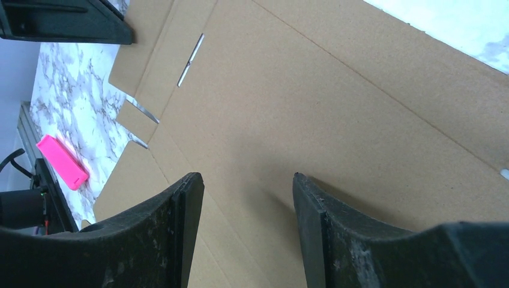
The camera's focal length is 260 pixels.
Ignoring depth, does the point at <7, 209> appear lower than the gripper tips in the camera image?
Yes.
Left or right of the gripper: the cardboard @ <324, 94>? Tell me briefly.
The cardboard @ <324, 94> is positioned to the gripper's right.
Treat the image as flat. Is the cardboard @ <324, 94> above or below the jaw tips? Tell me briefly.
The cardboard @ <324, 94> appears above the jaw tips in the image.
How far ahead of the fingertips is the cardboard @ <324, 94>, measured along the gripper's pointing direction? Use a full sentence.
The fingertips would draw level with the cardboard @ <324, 94> after a forward move of 0.034 meters.
